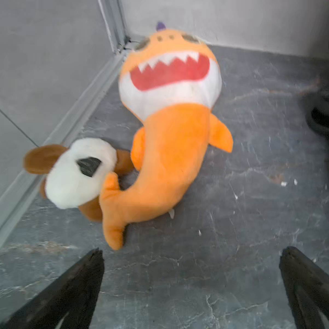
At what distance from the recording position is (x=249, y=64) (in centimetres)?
30.8

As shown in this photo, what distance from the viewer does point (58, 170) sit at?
0.628ft

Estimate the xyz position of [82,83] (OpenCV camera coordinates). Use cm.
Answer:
(-15.0, -14.3, 37.0)

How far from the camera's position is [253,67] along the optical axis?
0.301 meters

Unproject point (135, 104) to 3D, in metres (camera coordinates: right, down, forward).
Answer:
(-0.029, -0.060, 0.199)

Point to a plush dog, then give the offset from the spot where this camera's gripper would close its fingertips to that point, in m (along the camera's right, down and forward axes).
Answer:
[77,171], offset (-0.094, -0.042, 0.092)

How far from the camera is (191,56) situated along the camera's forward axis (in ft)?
0.574

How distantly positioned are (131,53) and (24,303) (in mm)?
234

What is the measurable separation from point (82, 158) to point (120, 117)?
9.7cm

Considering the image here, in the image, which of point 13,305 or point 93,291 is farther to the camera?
point 13,305

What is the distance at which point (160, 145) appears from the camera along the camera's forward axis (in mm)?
167

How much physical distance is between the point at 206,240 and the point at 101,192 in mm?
108

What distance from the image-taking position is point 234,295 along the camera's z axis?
149mm

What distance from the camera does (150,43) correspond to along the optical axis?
0.193m

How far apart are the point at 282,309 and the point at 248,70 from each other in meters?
0.312

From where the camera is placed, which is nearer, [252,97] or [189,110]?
[189,110]

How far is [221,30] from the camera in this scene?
1.158 ft

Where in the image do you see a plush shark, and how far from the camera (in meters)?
(171, 128), 0.165 meters

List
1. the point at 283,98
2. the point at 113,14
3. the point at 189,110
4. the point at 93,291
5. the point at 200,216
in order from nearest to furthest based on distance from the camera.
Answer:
the point at 93,291, the point at 189,110, the point at 200,216, the point at 283,98, the point at 113,14
